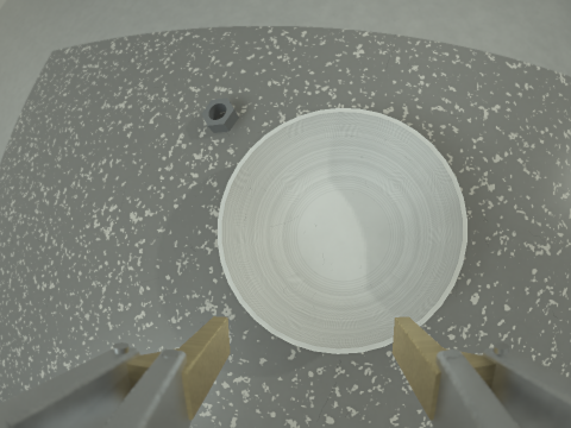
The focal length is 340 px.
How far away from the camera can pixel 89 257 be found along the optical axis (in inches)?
10.90

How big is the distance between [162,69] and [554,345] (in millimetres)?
434

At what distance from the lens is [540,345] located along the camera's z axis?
179 millimetres

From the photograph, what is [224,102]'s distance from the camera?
0.27m

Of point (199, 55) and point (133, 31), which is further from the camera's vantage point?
point (133, 31)

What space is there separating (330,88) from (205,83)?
0.389 feet

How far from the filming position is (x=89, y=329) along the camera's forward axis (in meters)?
0.26

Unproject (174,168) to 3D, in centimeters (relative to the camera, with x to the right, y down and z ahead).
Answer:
(-9.6, -3.9, 27.7)

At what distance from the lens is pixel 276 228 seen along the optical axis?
23.5 centimetres

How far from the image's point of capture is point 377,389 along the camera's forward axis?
0.20m

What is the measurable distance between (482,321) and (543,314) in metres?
0.05

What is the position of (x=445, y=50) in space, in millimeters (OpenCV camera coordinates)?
(141, -148, 252)

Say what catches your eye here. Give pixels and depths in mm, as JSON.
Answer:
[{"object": "bowl", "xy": [342, 230], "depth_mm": 230}, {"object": "nut", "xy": [215, 111], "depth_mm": 276}]

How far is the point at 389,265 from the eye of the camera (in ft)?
0.71

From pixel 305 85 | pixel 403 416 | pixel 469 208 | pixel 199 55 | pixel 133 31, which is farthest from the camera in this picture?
pixel 133 31

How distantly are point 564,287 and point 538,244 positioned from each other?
0.135 ft

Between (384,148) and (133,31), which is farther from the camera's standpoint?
(133,31)

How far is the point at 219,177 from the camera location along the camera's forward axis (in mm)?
265
